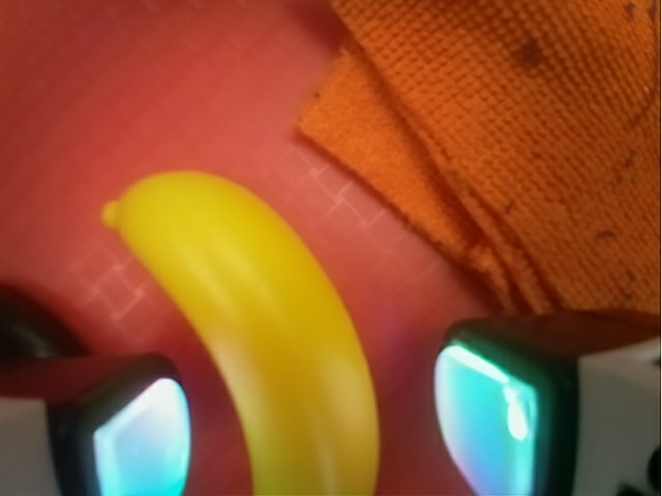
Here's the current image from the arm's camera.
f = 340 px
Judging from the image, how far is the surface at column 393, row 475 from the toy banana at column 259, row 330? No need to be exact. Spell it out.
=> two inches
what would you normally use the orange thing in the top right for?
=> It looks like a cloth, normally used for wiping or cleaning things.
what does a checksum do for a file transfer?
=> It lets the receiver check whether the data got corrupted or changed along the way.
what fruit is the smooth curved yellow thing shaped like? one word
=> Banana
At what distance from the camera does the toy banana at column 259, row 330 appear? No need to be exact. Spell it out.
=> two inches
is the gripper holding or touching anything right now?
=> It doesn't appear to be holding anything; the fingers are open, on either side of a yellow object.
